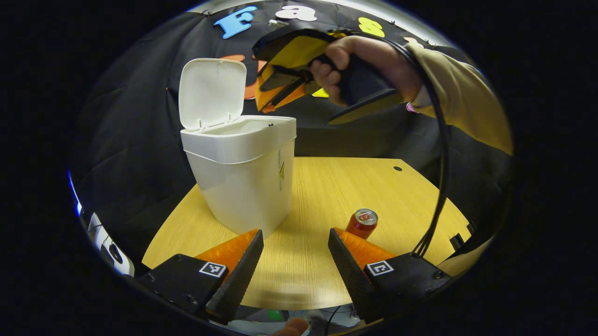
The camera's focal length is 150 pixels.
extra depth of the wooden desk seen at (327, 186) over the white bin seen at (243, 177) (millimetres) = 323
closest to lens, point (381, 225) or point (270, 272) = point (270, 272)
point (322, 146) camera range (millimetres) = 696
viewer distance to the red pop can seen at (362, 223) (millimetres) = 243
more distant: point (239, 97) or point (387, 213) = point (387, 213)
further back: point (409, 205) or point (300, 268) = point (409, 205)
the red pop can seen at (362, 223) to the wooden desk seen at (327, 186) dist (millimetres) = 284
